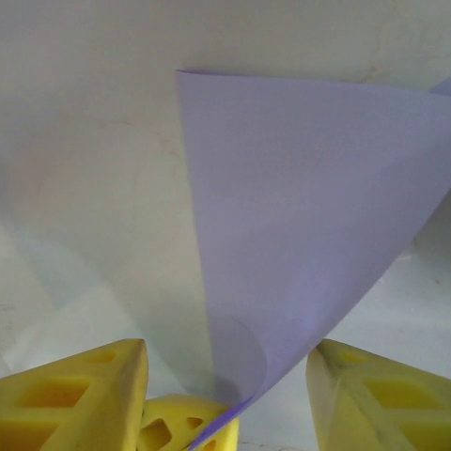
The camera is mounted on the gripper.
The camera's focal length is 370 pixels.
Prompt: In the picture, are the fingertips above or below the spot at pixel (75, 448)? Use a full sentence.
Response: The fingertips appear above the spot at pixel (75, 448) in the picture.

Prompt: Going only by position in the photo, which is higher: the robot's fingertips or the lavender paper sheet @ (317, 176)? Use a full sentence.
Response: In the photo, the lavender paper sheet @ (317, 176) appears higher than the robot's fingertips.

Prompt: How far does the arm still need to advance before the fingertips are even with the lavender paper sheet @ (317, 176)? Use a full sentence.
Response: The forward distance from the fingertips along the gripper's pointing direction to the lavender paper sheet @ (317, 176) is 3.3cm.

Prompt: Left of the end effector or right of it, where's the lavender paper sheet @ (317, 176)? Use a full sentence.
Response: Relative to the gripper, the lavender paper sheet @ (317, 176) is on the right.

